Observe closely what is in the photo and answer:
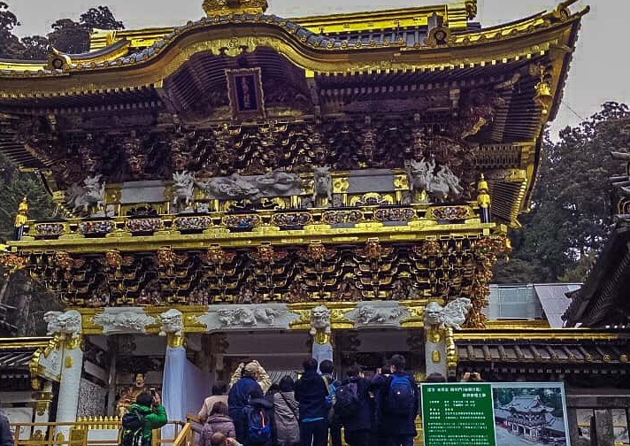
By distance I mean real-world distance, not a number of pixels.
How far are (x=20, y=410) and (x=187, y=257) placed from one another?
15.2ft

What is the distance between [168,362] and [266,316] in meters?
2.05

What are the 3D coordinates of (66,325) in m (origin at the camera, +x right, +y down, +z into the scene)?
(-4.87, 2.01, 14.67)

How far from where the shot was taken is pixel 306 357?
16.7m

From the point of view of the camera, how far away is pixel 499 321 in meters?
21.0

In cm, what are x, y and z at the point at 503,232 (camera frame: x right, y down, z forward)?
(354, 17, 1458)

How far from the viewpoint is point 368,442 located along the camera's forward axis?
31.0 ft

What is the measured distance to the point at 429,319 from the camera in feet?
46.0

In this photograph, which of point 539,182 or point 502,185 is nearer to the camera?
point 502,185

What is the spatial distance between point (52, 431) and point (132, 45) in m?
9.48

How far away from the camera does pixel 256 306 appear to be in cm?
1459

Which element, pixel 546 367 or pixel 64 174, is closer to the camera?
pixel 546 367

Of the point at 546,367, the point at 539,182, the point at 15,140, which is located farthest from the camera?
the point at 539,182

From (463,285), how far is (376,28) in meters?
6.50

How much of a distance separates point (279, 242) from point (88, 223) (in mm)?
3771

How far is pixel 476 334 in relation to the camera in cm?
1428

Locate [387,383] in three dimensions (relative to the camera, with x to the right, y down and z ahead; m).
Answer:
(0.88, 1.97, 9.42)

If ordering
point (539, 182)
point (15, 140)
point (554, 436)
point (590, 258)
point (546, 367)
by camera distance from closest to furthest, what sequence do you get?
point (554, 436)
point (546, 367)
point (15, 140)
point (590, 258)
point (539, 182)

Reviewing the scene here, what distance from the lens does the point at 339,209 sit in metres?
14.1

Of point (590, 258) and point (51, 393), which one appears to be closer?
point (51, 393)

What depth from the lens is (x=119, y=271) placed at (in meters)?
14.6

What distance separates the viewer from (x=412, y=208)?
1389 centimetres

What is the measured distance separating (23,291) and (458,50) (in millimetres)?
25966
